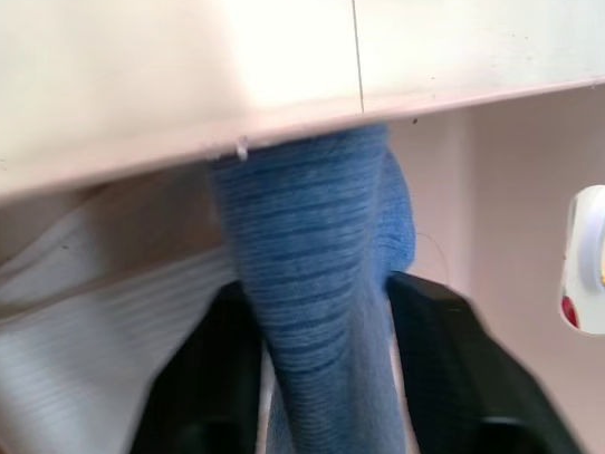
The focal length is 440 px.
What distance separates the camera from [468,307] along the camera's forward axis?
0.075 meters

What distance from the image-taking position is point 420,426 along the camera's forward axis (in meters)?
0.073

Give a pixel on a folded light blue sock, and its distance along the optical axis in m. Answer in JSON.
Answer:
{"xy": [322, 341], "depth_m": 0.074}

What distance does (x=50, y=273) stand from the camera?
0.101m

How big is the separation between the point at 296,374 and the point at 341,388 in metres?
0.011

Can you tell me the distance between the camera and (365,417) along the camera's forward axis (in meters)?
0.086

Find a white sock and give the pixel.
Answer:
[41, 359]

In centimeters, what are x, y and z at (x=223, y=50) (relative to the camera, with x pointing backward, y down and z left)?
(-14.4, -5.7, 2.6)

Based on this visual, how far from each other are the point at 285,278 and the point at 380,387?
35 millimetres

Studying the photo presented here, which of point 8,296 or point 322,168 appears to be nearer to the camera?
point 322,168

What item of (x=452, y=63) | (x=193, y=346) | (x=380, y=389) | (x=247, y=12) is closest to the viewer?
(x=193, y=346)

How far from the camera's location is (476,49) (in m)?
0.213

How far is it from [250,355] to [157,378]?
0.046ft

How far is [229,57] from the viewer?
0.145 metres

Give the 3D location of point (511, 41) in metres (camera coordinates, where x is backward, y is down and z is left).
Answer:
(-0.228, -0.094, -0.107)

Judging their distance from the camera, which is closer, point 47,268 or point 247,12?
point 47,268

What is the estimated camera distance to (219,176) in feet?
0.216

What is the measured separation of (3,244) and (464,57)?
0.201 m

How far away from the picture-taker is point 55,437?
3.94 inches
